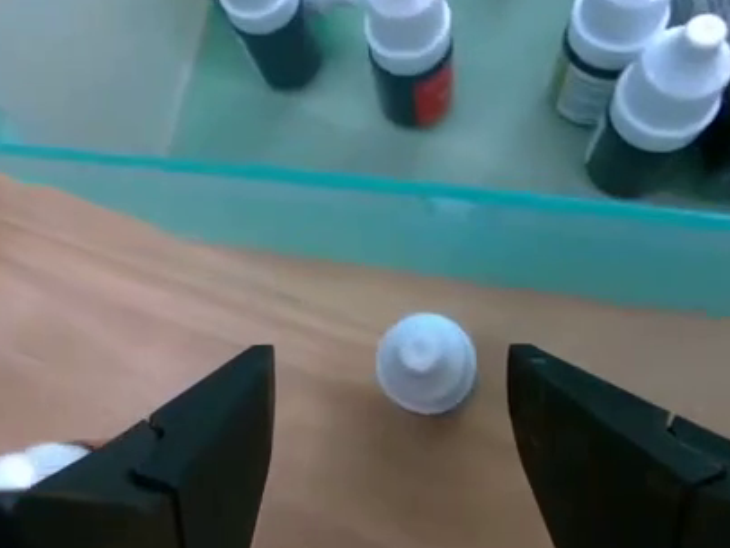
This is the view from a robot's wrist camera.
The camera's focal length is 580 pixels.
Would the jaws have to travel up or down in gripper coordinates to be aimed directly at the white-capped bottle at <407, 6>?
up
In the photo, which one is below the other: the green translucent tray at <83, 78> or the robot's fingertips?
the robot's fingertips
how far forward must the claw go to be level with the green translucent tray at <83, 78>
4.5 centimeters
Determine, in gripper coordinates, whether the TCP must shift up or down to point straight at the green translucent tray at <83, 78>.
up
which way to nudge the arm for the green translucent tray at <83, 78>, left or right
left
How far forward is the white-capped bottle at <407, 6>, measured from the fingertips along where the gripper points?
2.4 centimeters
